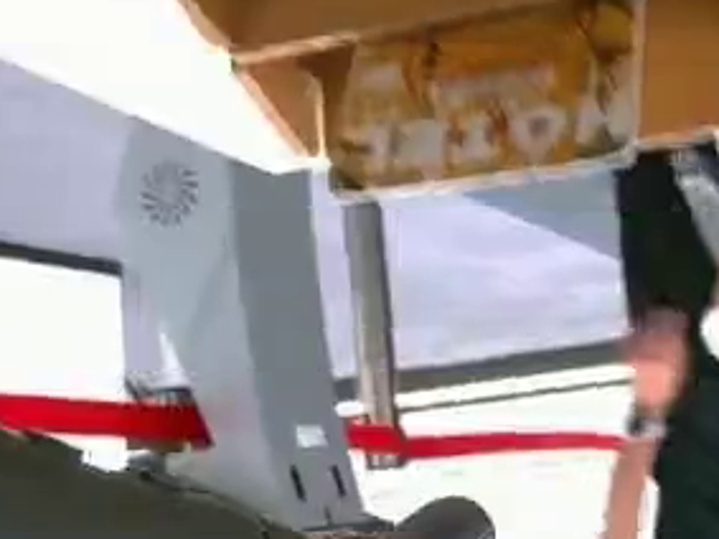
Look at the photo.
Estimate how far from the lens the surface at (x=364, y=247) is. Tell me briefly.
Close to 207 centimeters.
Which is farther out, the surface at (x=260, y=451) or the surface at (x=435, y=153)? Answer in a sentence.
The surface at (x=260, y=451) is farther.
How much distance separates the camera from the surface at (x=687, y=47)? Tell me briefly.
21 centimeters from the camera.
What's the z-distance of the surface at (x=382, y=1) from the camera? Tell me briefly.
20 centimeters, roughly.
